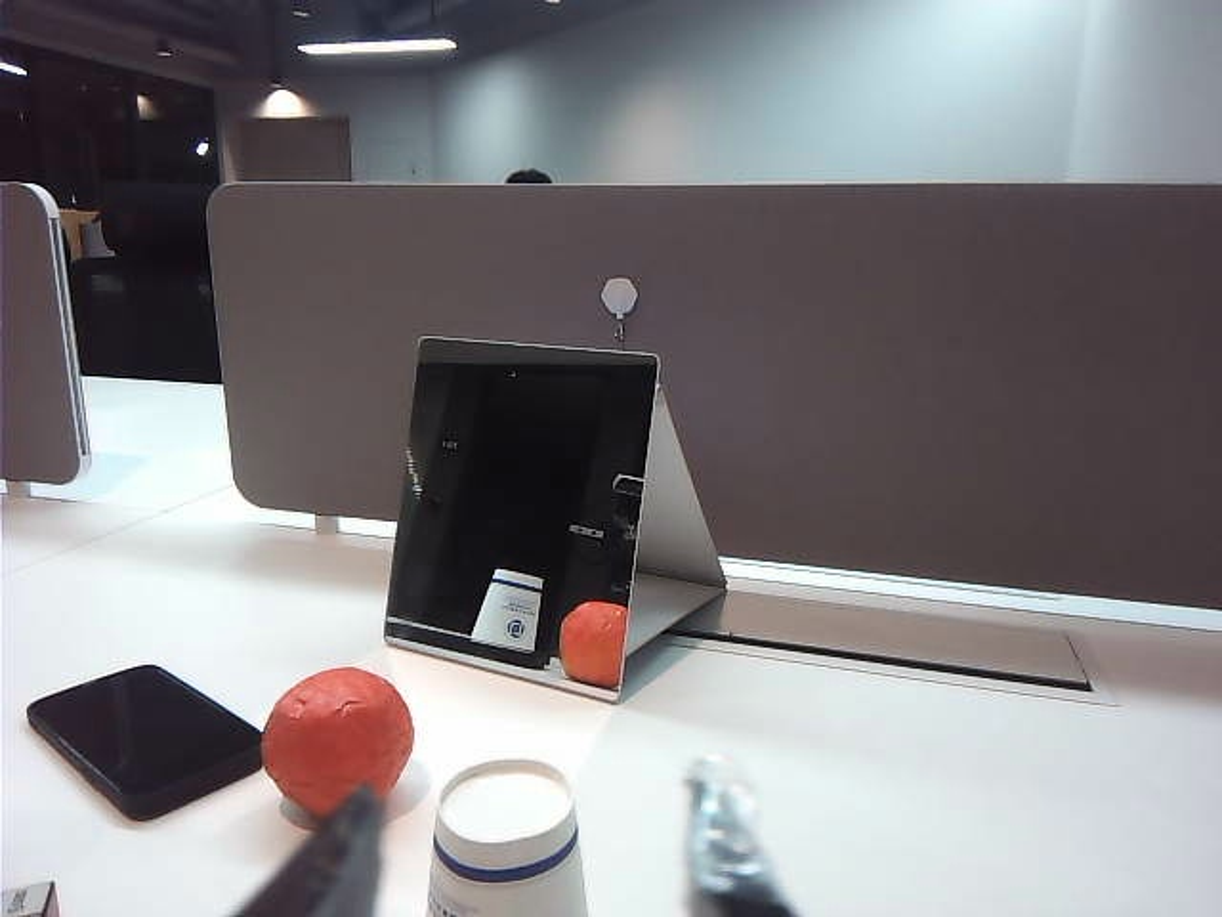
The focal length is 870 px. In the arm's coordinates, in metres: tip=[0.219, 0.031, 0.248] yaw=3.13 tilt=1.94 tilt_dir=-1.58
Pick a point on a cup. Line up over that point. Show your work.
Cup: at (506, 858)
Where the gripper would land: below the picture
Gap right in the picture ≈ -0.033 m
Gap up in the picture ≈ 0.195 m
Picture right, in the arm's axes = (cos(yaw), sin(yaw)) = (cos(3.13), sin(3.13)) = (-1.000, 0.012)
Picture up, in the arm's axes = (-sin(yaw), cos(yaw)) = (-0.012, -1.000)
Move = gap right * picture right + gap up * picture up = -0.033 * (-1.000, 0.012) + 0.195 * (-0.012, -1.000) = (0.031, -0.195) m
New position = tip + move = (0.219, 0.031) + (0.031, -0.195) = (0.250, -0.164) m
Distance to move = sqrt(0.031^2 + (-0.195)^2) = 0.197 m
Lined up to begin with (within 0.02 m)? 0.197 >= 0.02, so no
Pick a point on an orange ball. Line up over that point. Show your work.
Orange ball: at (337, 734)
Where the gripper would land: below the picture
Gap right in the picture ≈ -0.135 m
Gap up in the picture ≈ 0.311 m
Picture right, in the arm's axes = (cos(yaw), sin(yaw)) = (cos(3.13), sin(3.13)) = (-1.000, 0.012)
Picture up, in the arm's axes = (-sin(yaw), cos(yaw)) = (-0.012, -1.000)
Move = gap right * picture right + gap up * picture up = -0.135 * (-1.000, 0.012) + 0.311 * (-0.012, -1.000) = (0.131, -0.313) m
New position = tip + move = (0.219, 0.031) + (0.131, -0.313) = (0.350, -0.282) m
Distance to move = sqrt(0.131^2 + (-0.313)^2) = 0.339 m
Lined up to begin with (within 0.02 m)? 0.339 >= 0.02, so no
